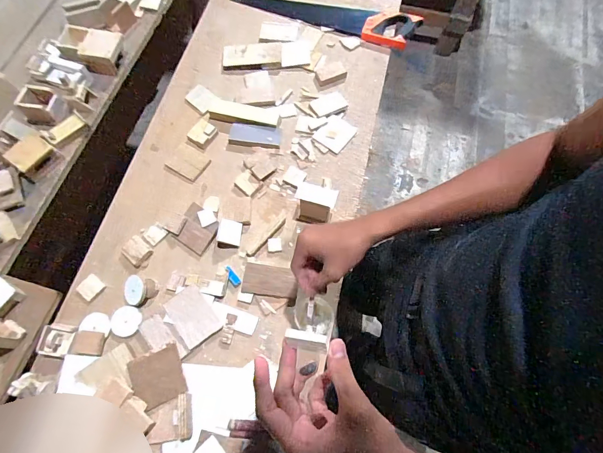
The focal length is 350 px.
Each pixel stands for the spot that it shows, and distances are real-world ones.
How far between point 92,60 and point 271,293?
26.50 inches

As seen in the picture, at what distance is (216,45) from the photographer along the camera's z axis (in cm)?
88.5

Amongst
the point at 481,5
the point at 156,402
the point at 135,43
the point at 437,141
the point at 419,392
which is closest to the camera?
the point at 419,392

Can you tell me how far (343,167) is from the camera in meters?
0.794

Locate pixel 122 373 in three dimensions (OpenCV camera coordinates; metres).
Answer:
(-0.312, 0.256, 0.604)

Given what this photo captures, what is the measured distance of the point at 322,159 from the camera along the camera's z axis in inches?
31.48

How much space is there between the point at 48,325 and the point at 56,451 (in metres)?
0.214

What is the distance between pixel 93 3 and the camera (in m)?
0.882

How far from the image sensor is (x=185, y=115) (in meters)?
0.824

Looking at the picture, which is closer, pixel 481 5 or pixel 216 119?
pixel 216 119

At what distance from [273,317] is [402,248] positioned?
323mm

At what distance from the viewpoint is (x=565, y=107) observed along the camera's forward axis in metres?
1.776

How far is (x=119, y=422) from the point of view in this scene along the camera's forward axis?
1.867 feet

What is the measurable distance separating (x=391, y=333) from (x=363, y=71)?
0.705 meters

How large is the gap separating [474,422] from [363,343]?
14.3cm

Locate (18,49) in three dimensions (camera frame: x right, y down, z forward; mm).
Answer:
(-651, -407, 800)

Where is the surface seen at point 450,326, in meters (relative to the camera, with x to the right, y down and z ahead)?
(0.181, 0.122, 0.423)

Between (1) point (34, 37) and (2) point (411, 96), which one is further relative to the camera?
(2) point (411, 96)

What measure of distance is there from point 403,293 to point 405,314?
0.027 m

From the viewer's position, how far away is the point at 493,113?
174.2 centimetres

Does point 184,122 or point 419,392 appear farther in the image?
point 184,122

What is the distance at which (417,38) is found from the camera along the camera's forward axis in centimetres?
187.2

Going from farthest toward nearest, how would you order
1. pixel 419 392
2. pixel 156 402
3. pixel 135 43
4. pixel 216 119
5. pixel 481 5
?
pixel 481 5
pixel 135 43
pixel 216 119
pixel 156 402
pixel 419 392
